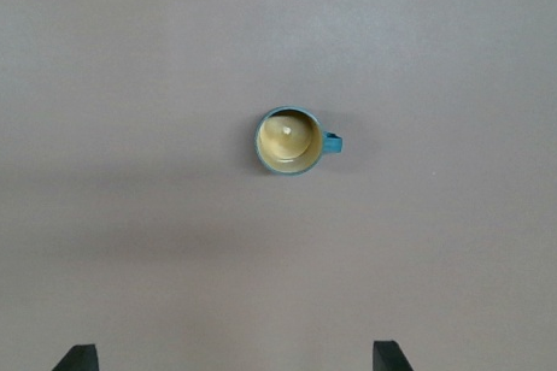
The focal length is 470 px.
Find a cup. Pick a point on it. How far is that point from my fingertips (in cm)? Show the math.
Where the fingertips would meet: at (236, 351), depth ≈ 16.4 cm
Cup: at (292, 140), depth ≈ 63.7 cm
Forward = object depth - fingertip depth = 63.7 - 16.4 = 47.3 cm
Right of the fingertips ≈ 4.5 cm
Down from the fingertips ≈ -11.6 cm
Distance = √(forward² + right² + down²) = √(47.3² + 4.5² + (-11.6)²) = 48.9 cm
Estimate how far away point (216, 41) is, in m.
0.61
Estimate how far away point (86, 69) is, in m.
0.62
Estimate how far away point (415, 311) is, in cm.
69.2
